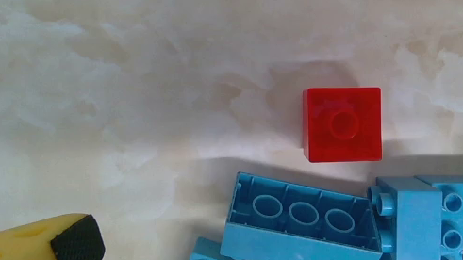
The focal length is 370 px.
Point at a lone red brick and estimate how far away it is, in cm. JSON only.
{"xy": [341, 123], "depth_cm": 16.1}
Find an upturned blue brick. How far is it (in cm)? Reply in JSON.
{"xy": [304, 224], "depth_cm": 15.3}
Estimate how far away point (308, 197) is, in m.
0.172
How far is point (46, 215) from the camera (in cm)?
17.3
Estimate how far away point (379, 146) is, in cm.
16.0
